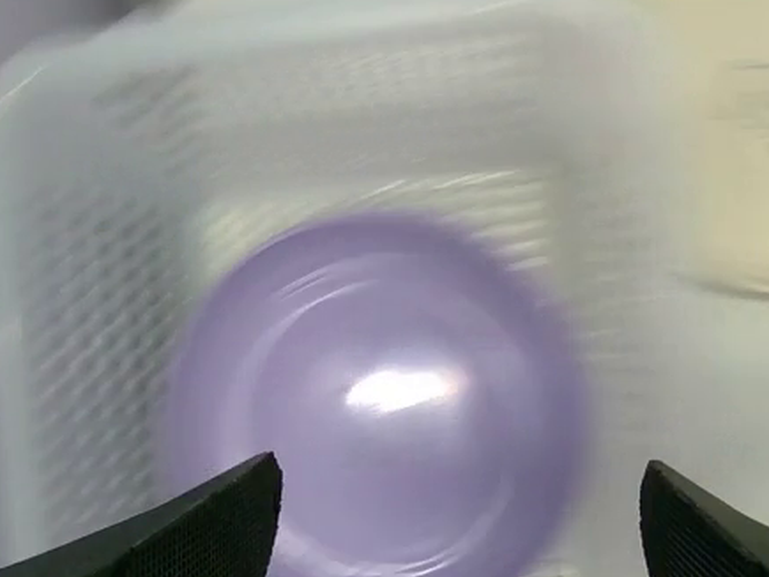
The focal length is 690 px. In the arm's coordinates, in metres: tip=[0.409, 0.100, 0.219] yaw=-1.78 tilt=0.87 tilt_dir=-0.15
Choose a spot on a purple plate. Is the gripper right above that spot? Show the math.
Purple plate: pixel (377, 420)
Where the gripper would land: (501, 421)
Offset right in the image ≈ -0.062 m
Offset up in the image ≈ -0.001 m
Image right, in the arm's axes = (cos(yaw), sin(yaw)) = (cos(-1.78), sin(-1.78)) = (-0.208, -0.978)
Image up, in the arm's axes = (-sin(yaw), cos(yaw)) = (0.978, -0.208)
Move = offset right × image right + offset up × image up = -0.062 × (-0.208, -0.978) + (-0.001) × (0.978, -0.208) = (0.012, 0.061) m
Goal = tip + move = (0.409, 0.100) + (0.012, 0.061) = (0.421, 0.161) m
Length of the move = √(0.012² + 0.061²) = 0.062 m
Lined up (within 0.02 m)? 0.062 ≥ 0.02, so no
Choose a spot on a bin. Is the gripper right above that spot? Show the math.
Bin: pixel (80, 314)
Where the gripper would land: (501, 421)
Offset right in the image ≈ -0.174 m
Offset up in the image ≈ 0.045 m
Image right, in the arm's axes = (cos(yaw), sin(yaw)) = (cos(-1.78), sin(-1.78)) = (-0.208, -0.978)
Image up, in the arm's axes = (-sin(yaw), cos(yaw)) = (0.978, -0.208)
Move = offset right × image right + offset up × image up = -0.174 × (-0.208, -0.978) + 0.045 × (0.978, -0.208) = (0.080, 0.161) m
Goal = tip + move = (0.409, 0.100) + (0.080, 0.161) = (0.489, 0.261) m
Length of the move = √(0.080² + 0.161²) = 0.180 m
Lined up (within 0.02 m)? 0.180 ≥ 0.02, so no
